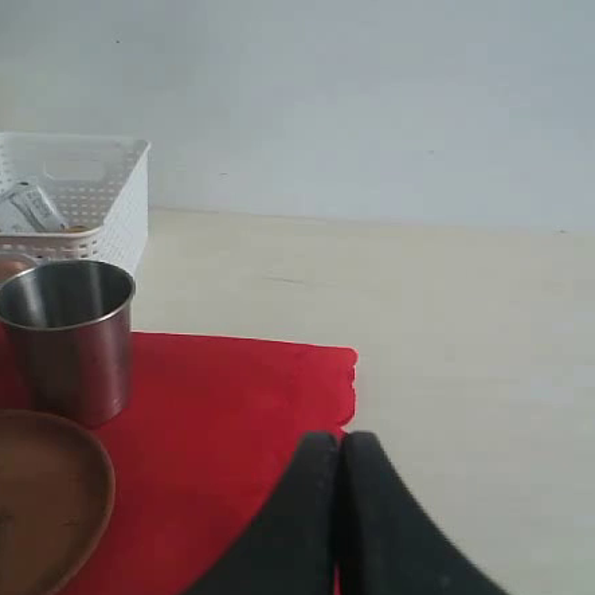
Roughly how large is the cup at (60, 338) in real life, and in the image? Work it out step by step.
True size ~ 9.1 cm
Edge pixels: (57, 412), (64, 261)
Apparent size = sqrt((64 - 57)**2 + (412 - 261)**2) = 151 px
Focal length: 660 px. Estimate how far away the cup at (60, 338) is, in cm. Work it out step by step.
Depth = focal length * true size / apparent size = 660 * 9.1 / 151 = 39.8 cm
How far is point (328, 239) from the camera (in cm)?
65.2
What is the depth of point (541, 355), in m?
0.502
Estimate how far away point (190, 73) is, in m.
0.622
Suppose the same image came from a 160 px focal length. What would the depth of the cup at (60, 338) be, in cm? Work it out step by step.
Depth = focal length * true size / apparent size = 160 * 9.1 / 151 = 9.6 cm
